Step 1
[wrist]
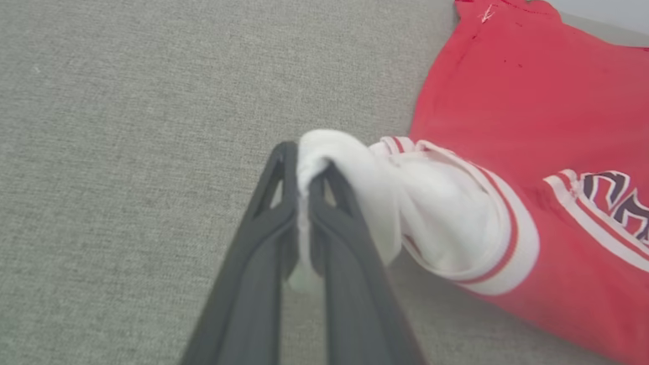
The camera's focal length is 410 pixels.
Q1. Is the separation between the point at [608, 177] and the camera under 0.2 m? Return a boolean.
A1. false

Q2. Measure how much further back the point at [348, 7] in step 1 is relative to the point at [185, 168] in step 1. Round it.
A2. 0.13 m

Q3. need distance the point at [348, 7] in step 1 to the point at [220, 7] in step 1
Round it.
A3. 0.11 m

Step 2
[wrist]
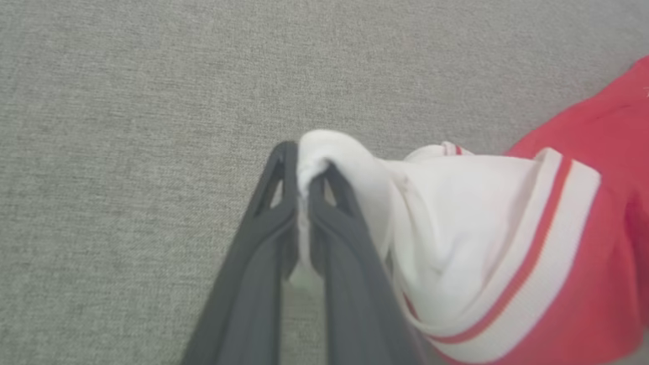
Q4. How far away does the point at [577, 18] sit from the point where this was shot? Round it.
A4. 0.35 m

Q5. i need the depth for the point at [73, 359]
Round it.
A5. 0.14 m

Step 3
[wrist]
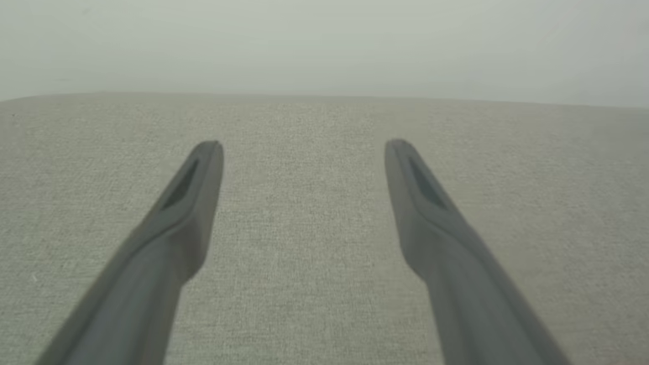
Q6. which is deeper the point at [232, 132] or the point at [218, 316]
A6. the point at [232, 132]

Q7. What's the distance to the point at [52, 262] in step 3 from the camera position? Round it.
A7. 0.26 m

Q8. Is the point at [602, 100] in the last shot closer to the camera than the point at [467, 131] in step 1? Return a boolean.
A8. false

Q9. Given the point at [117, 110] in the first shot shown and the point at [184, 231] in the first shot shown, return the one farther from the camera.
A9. the point at [117, 110] in the first shot shown

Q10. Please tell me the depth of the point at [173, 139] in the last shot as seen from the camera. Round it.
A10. 0.38 m

